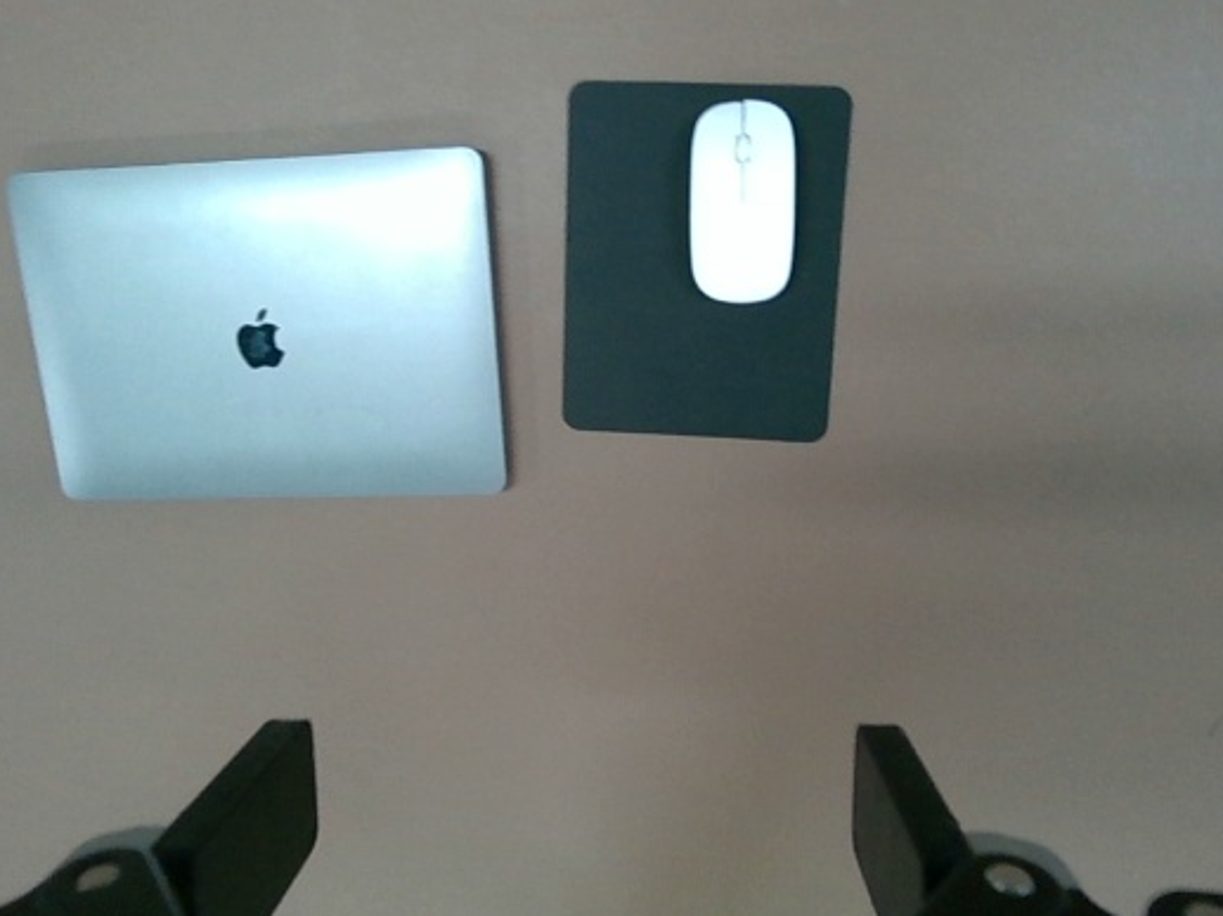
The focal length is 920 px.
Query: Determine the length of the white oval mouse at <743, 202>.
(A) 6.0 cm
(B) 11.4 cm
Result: B
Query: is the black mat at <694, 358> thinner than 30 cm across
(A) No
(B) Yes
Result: B
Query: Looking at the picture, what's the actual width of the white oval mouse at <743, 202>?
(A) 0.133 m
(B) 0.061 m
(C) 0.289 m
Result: B
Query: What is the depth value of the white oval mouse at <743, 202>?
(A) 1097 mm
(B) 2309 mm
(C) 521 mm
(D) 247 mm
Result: C
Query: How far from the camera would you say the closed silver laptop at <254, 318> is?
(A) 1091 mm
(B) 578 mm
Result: B
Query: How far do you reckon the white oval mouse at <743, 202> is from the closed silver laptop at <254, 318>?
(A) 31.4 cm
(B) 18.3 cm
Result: A
